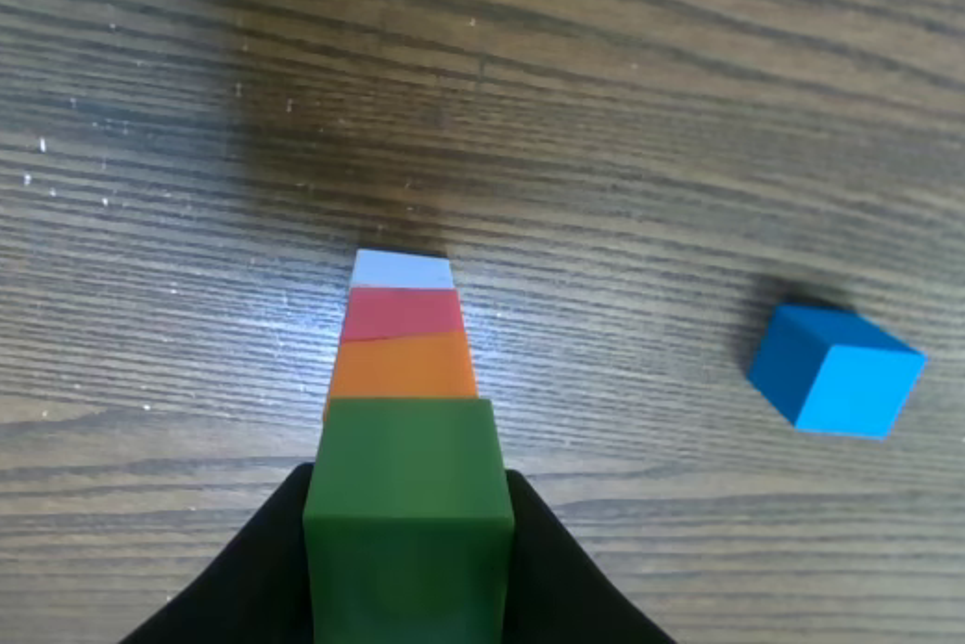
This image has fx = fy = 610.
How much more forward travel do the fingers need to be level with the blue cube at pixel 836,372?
Around 5.9 cm.

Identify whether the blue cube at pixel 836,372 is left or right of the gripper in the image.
Right.

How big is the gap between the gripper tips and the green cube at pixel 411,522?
Around 2.7 cm.

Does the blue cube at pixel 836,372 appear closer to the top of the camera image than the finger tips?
Yes.

